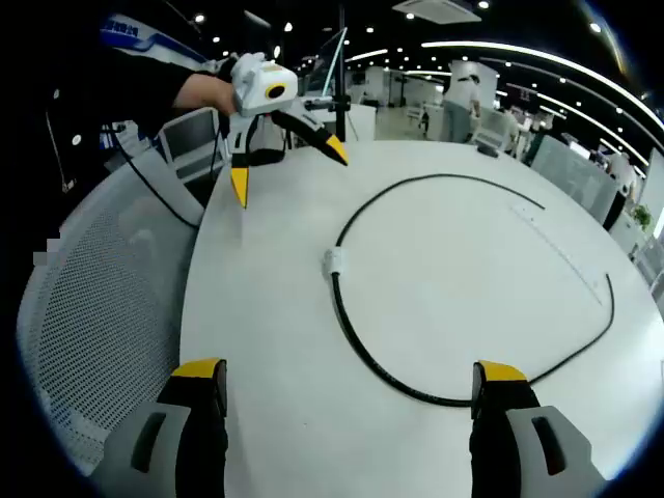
Query: I'd like the distance from the camera to the spot at pixel [233, 257]. Answer in centimeters. Round it. Write numbers in words.
Result: twenty-six centimetres
Query: The spot at pixel [162, 283] — depth (centimeters)? Round it. Write numbers in words.
Result: twenty centimetres
Query: Please tell me the depth of the spot at pixel [303, 396] as seen from the camera. Answer in centimeters. Round it. Write numbers in words.
Result: fourteen centimetres
Query: The spot at pixel [317, 187] is how far from the camera (centimeters)? Round it. Write numbers in words.
Result: forty-one centimetres
Query: Tell me how far into the scene the spot at pixel [406, 173] sits, measured from the camera. Answer in centimeters. Round it. Write numbers in words.
Result: forty-six centimetres
Query: How far does the spot at pixel [432, 293] lie from the point of view of this shot (centimeters)? Round it. Write numbers in words.
Result: twenty-two centimetres
Query: How far do you reckon the spot at pixel [233, 257] is from the spot at pixel [406, 173] (centimeters)? Round it. Write numbers in words.
Result: forty centimetres
Query: Say how far the spot at pixel [432, 293] is from the spot at pixel [317, 187]. Answer in centimeters. Round it. Write numbers in words.
Result: twenty-nine centimetres
